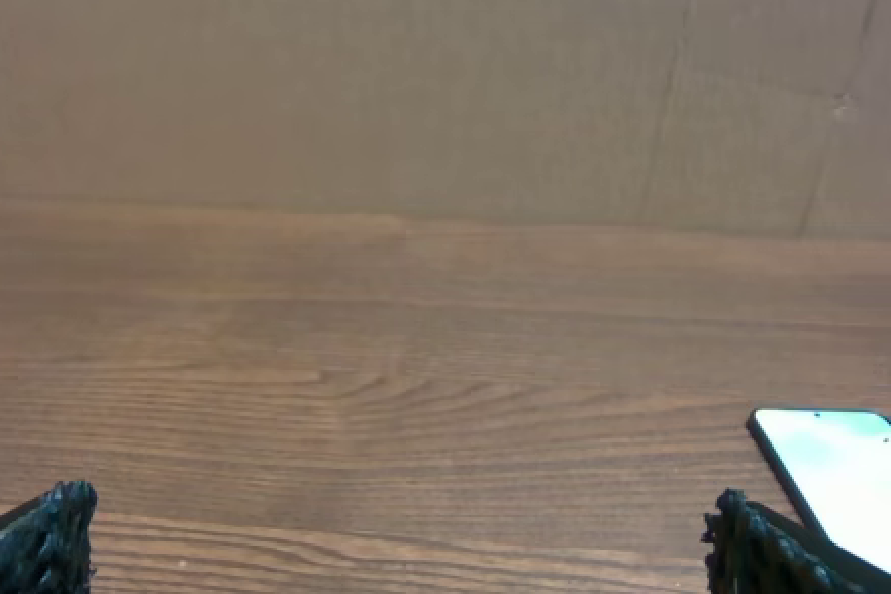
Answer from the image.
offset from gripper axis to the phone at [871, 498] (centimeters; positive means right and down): (22, 15)
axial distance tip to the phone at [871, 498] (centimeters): 17
